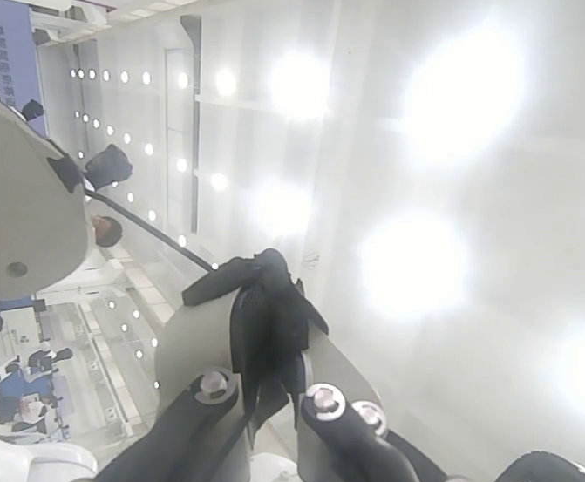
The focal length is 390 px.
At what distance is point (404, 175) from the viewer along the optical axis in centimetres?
459.9

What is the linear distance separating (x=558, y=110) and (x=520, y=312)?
188.0cm

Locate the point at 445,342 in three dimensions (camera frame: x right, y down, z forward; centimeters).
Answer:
(176.6, 121.1, 441.9)

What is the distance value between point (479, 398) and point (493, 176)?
2.388m

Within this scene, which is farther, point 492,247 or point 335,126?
point 335,126

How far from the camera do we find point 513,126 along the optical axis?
13.014 ft

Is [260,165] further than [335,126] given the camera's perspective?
Yes

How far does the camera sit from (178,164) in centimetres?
673.0

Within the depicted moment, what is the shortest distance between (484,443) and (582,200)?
270.7 centimetres

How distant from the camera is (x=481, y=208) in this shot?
13.604 ft

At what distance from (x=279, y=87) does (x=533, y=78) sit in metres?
2.966

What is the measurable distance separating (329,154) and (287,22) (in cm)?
177.5

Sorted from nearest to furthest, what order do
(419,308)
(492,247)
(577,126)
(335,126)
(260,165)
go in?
(577,126), (492,247), (419,308), (335,126), (260,165)

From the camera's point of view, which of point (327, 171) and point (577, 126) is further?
point (327, 171)

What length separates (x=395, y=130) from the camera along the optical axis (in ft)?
15.253

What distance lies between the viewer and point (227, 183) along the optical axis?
6.092 m

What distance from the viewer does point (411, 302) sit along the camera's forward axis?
182.43 inches

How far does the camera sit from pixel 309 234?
5.491 metres

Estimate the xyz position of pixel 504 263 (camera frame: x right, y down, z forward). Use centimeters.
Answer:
(215.2, 27.9, 403.9)

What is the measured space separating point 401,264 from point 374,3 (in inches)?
113.84

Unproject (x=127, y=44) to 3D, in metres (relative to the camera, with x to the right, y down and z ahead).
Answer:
(-2.791, -3.189, 7.077)

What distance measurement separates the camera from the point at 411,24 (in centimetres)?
455.0

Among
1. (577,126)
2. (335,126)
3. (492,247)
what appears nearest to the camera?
(577,126)
